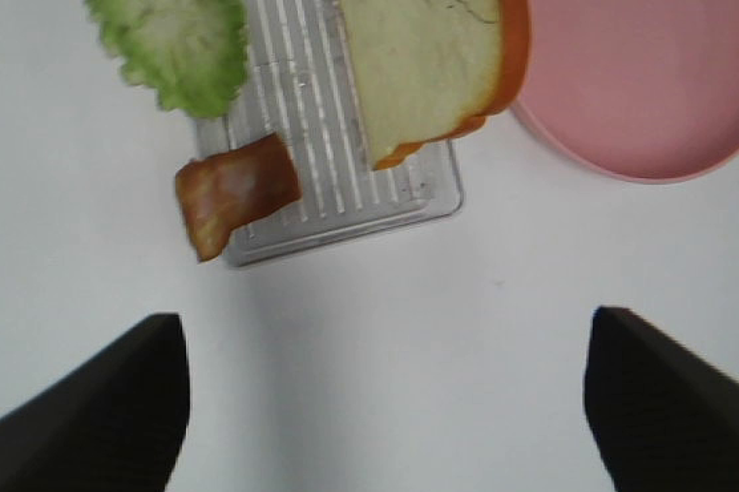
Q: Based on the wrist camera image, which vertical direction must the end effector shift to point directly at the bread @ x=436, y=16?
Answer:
Up.
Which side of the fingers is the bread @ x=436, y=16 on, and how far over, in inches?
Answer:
Right: 1.1 in.
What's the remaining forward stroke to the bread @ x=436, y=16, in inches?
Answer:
8.7 in.
